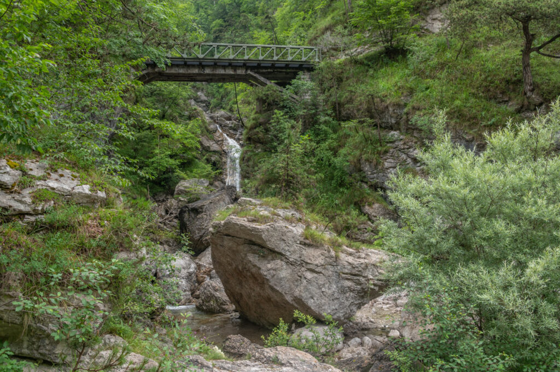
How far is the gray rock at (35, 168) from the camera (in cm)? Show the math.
Edge pixels: (24, 166), (48, 166)
Real span ≈ 35.3 cm
Apparent span = 48 − 24 = 24 px
Focal length ≈ 330 px
Distance from the camera = focal length × real span / apparent span = 330 × 35.3 / 24 = 485.4 cm
